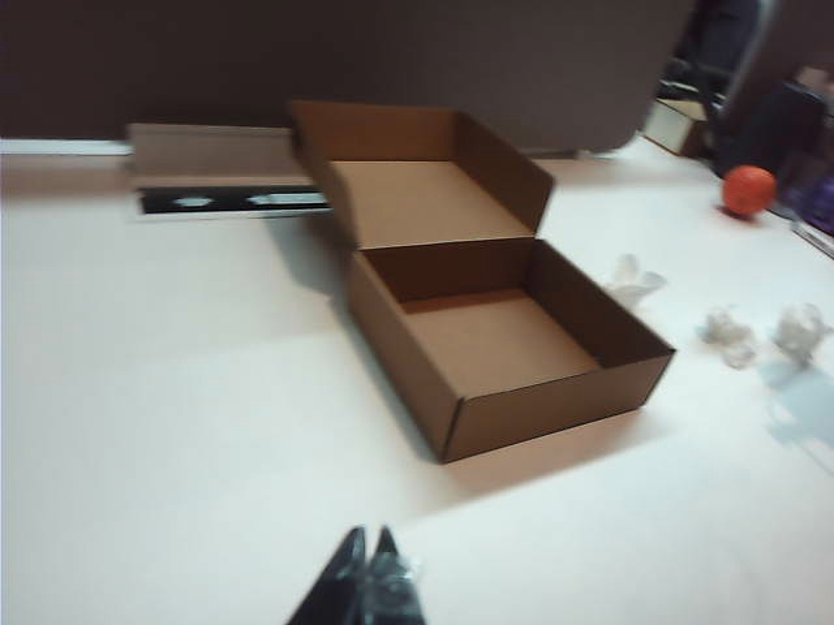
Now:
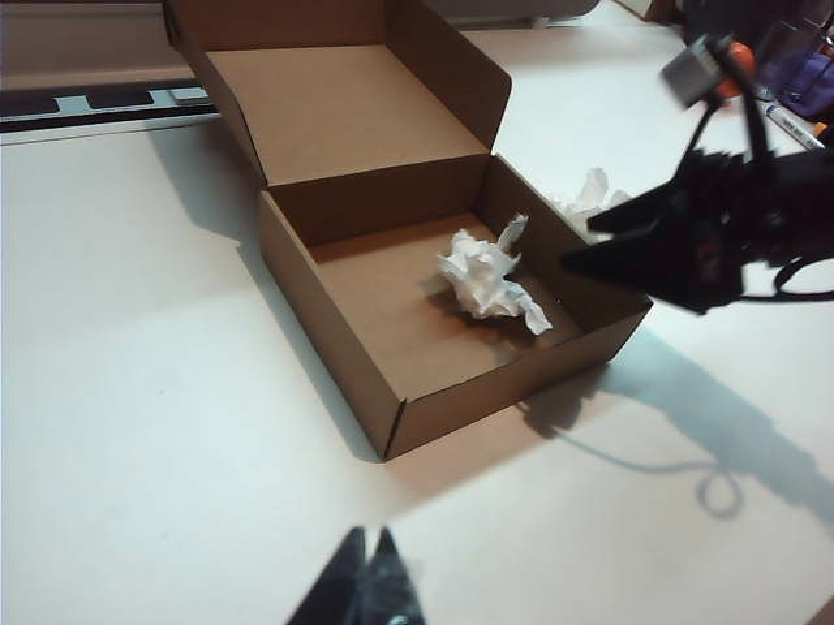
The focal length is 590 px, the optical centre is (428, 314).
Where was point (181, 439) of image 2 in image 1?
[281, 430]
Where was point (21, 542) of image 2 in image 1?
[156, 488]
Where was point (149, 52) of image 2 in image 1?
[266, 164]
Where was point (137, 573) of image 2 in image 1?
[243, 520]
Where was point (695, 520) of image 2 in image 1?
[723, 540]
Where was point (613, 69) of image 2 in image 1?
[647, 191]
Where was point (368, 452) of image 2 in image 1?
[428, 455]
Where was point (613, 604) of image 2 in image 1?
[644, 596]
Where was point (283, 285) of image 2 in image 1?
[364, 328]
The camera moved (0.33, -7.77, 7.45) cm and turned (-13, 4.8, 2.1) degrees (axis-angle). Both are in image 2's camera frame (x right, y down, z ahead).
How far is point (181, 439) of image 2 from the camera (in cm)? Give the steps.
In image 1: (281, 430)
Lens distortion: small
Without the rotation = (281, 430) rotated by (13, -4.8, -2.1) degrees = (233, 302)
Parallax in y = 302 - 439 = -137 px
Pixels from centre = 302 - 314 = -12 px
Depth = (focal length * move down - pixels from centre * move ahead) / parallax = (590 * (-7.77) - (-12) * 7.45) / (-137) = (-4584.3 - (-89.4)) / (-137) = -4494.9 / (-137) = 32.8 cm
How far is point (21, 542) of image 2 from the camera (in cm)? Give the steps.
In image 1: (156, 488)
Lens distortion: small
Without the rotation = (156, 488) rotated by (13, -4.8, -2.1) degrees = (111, 364)
Parallax in y = 364 - 542 = -178 px
Pixels from centre = 364 - 314 = 50 px
Depth = (focal length * move down - pixels from centre * move ahead) / parallax = (590 * (-7.77) - 50 * 7.45) / (-178) = (-4584.3 - 372.5) / (-178) = -4956.8 / (-178) = 27.8 cm
